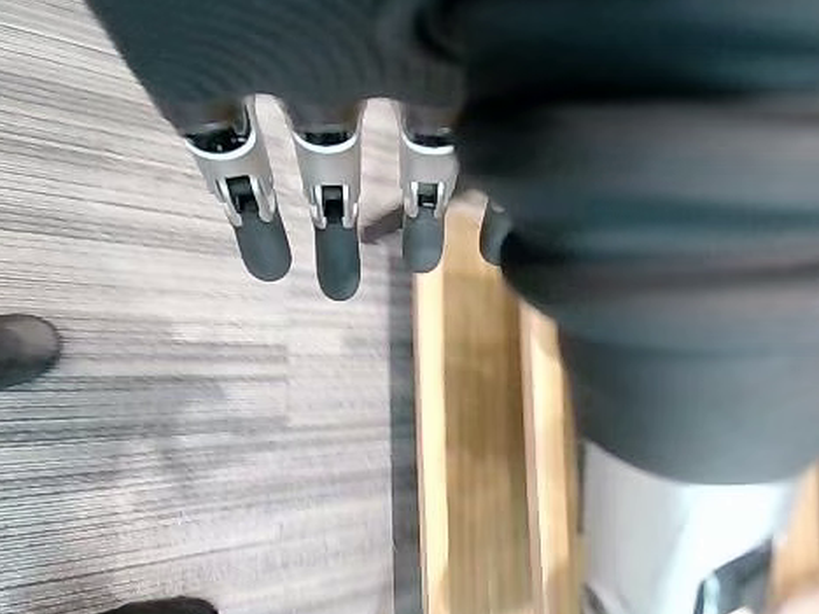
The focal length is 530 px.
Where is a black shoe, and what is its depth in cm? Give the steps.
Position in the image: (11, 347)
Opposite edges: (4, 315), (22, 383)
Apparent span = √((22 − 4)² + (383 − 315)²) = 70 px
Actual span ≈ 6.2 cm
Distance from the camera = focal length × actual span ÷ apparent span = 530 × 6.2 ÷ 70 = 46.9 cm
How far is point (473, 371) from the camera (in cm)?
61.0
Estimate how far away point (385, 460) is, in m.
0.666
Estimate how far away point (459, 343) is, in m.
0.604
